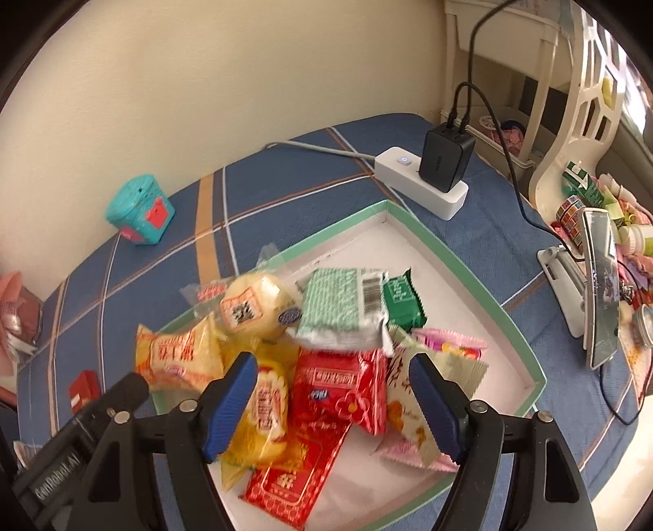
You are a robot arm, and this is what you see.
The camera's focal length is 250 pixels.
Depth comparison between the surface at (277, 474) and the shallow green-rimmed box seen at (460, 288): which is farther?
the shallow green-rimmed box seen at (460, 288)

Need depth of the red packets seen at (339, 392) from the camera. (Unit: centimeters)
14.5 centimeters

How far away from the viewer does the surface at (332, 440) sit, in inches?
6.4 inches

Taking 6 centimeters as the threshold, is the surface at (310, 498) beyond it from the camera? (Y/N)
Y

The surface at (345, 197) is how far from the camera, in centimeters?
28.9 centimeters

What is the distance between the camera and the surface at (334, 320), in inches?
5.5 inches

